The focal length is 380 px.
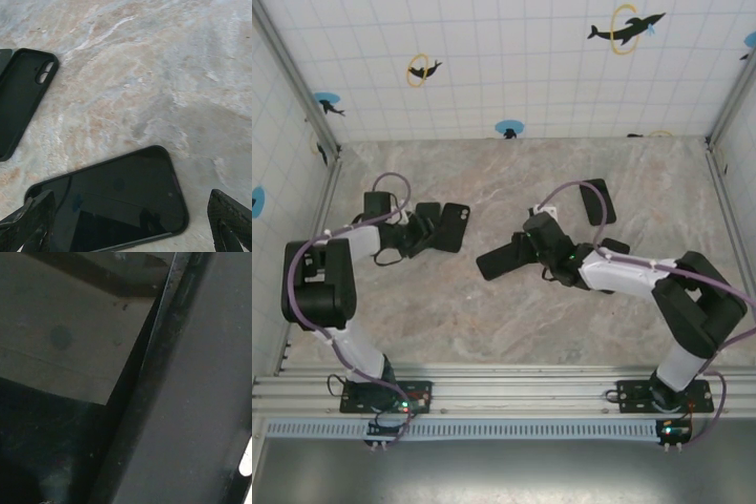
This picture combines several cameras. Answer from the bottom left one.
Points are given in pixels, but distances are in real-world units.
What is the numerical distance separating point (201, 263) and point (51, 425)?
0.069 metres

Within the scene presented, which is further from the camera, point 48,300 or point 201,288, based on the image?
point 201,288

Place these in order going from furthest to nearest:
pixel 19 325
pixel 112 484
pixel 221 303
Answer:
pixel 221 303 > pixel 112 484 > pixel 19 325

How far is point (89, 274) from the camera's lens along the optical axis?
0.320ft

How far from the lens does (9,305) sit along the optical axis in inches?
3.48

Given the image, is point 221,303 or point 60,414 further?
point 221,303

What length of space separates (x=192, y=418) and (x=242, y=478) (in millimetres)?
45

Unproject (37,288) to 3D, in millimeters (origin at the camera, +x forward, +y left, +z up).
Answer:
(91, 20, 20)

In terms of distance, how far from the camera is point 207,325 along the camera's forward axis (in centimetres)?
12.8

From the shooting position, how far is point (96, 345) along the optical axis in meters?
0.102

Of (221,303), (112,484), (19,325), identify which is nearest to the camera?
(19,325)

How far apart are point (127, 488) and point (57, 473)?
2.4 cm

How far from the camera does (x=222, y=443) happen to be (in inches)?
5.64

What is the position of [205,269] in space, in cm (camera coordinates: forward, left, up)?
(12.1, -2.6, 3.5)

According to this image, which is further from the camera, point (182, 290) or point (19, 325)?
point (182, 290)

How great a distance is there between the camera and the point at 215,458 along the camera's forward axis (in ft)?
0.465

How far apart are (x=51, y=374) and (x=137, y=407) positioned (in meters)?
0.029

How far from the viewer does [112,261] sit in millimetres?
100

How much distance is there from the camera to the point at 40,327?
0.093m

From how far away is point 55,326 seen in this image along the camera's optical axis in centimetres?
9.5

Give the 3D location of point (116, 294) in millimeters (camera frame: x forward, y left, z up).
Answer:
(103, 2, 22)

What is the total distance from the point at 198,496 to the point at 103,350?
72mm
